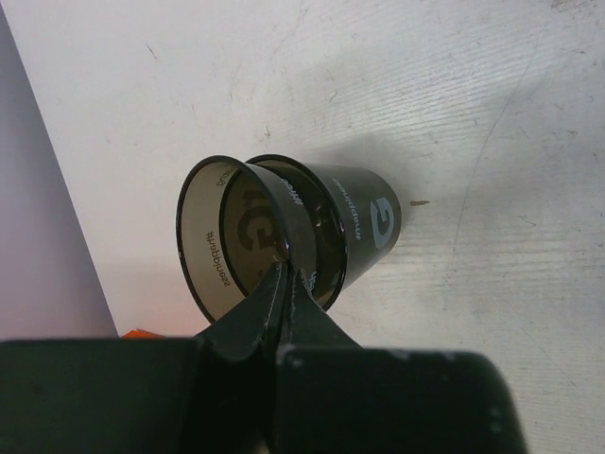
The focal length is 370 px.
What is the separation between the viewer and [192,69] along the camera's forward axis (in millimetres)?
303

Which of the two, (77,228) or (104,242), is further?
(77,228)

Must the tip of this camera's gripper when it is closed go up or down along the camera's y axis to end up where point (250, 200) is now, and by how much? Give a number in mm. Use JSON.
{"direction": "up", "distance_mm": 33}

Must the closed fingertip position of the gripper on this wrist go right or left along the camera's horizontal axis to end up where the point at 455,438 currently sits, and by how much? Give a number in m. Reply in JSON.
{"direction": "right", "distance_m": 0.017}

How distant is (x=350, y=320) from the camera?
29.9 centimetres

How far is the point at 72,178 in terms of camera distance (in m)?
0.421

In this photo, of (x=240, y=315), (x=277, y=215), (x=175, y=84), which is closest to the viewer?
(x=240, y=315)

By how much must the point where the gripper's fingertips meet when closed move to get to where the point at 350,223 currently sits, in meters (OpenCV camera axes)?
(0.028, -0.021, 0.025)

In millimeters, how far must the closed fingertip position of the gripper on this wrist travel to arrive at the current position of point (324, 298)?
27

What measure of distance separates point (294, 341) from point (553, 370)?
0.240 m

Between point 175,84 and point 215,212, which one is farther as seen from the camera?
point 175,84

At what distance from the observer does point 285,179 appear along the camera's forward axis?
0.167 m

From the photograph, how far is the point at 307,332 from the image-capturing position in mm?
81

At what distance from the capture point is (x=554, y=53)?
0.635 ft

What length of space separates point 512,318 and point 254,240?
0.175m

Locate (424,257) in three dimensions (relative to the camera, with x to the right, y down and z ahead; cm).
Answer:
(8.6, 1.8, 25.6)

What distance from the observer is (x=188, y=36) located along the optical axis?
0.296 m

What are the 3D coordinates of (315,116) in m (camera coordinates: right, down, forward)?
(0.010, -0.082, 0.265)

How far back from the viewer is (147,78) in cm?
32.8

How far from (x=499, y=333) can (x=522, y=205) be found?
8.8 cm

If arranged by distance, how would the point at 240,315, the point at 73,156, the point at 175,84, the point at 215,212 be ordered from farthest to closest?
1. the point at 73,156
2. the point at 175,84
3. the point at 215,212
4. the point at 240,315

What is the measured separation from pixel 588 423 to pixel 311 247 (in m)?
0.228

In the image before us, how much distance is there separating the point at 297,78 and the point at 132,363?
0.261 meters

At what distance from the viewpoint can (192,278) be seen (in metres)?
0.190

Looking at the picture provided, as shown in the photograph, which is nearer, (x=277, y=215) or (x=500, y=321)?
(x=277, y=215)

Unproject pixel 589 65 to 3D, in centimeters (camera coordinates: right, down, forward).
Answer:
(14.8, -8.5, 18.8)

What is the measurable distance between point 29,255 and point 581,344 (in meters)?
0.526
